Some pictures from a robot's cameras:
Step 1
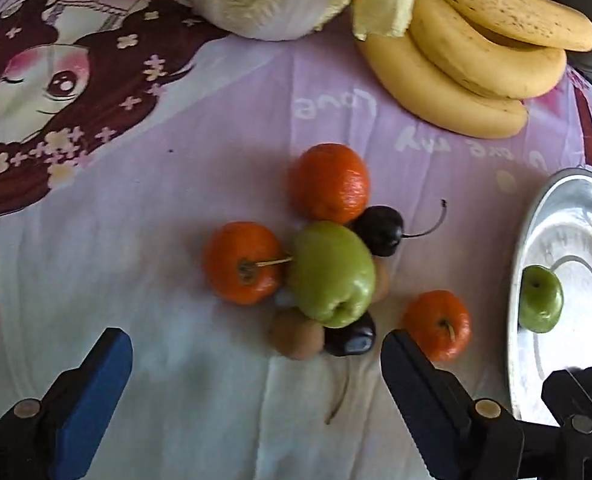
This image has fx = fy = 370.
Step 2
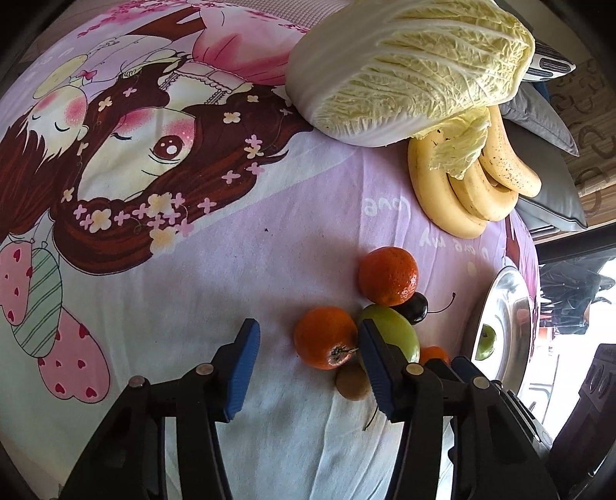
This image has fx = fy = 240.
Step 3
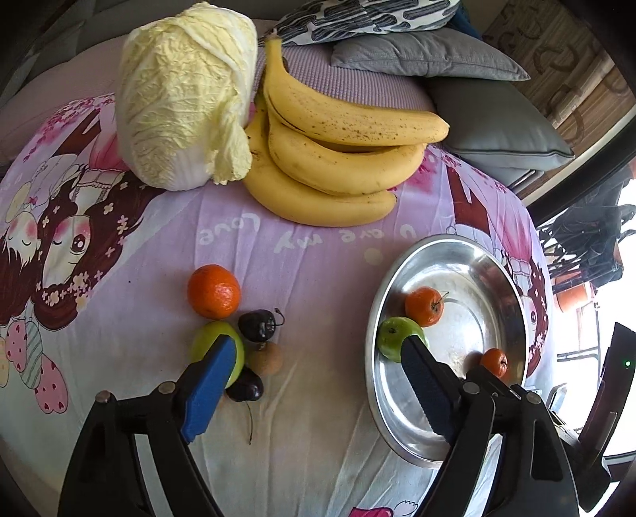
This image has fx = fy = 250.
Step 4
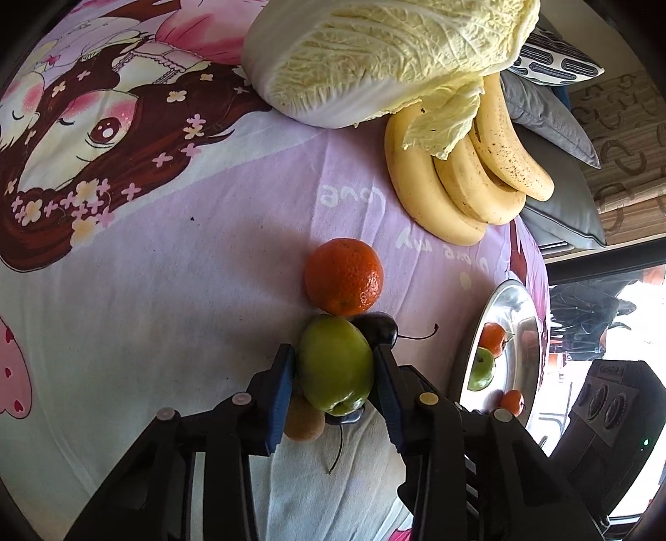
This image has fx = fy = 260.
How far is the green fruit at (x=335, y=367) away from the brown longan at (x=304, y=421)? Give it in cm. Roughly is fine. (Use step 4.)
3 centimetres.
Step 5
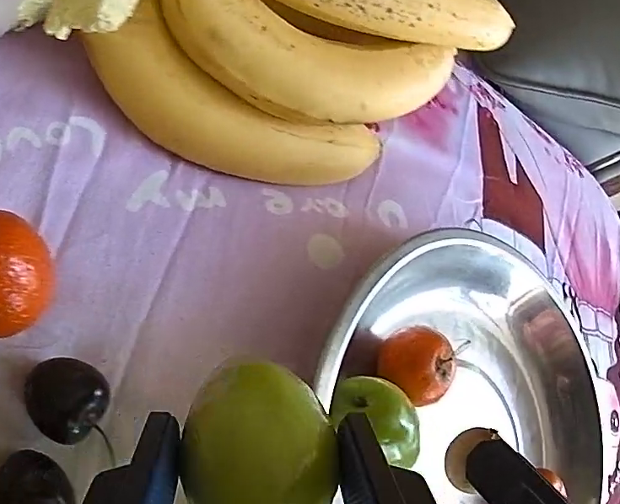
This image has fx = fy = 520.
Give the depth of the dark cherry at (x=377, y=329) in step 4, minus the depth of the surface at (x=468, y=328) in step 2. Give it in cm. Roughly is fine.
-6 centimetres.
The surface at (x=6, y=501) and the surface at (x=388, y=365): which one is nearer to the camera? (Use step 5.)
The surface at (x=6, y=501).
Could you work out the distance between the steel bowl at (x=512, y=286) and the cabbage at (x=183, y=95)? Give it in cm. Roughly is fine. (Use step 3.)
35 centimetres.
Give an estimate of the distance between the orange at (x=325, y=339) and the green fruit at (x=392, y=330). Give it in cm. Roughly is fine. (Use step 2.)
4 centimetres.
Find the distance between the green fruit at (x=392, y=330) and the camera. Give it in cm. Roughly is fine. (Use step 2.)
12 centimetres.
